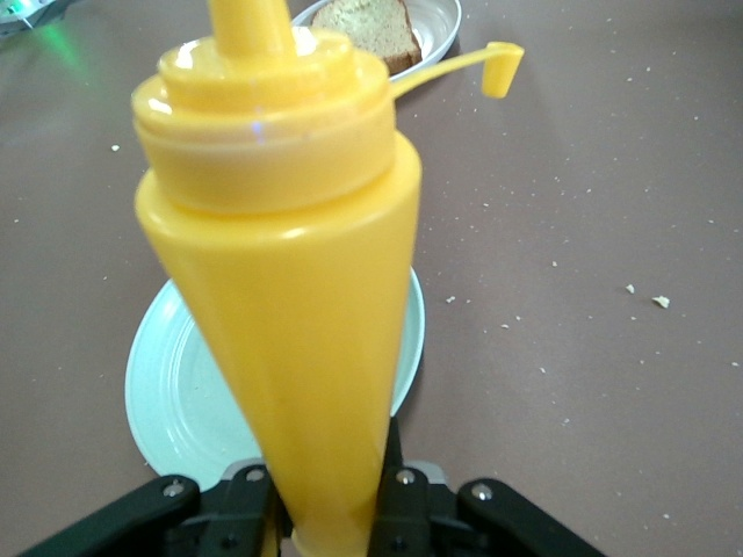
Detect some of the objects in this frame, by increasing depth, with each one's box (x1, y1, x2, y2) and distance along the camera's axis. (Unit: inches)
1. light blue plate: [125, 269, 425, 490]; 11.1 in
2. white plate: [293, 0, 462, 81]; 17.7 in
3. bread slice: [311, 0, 421, 75]; 17.8 in

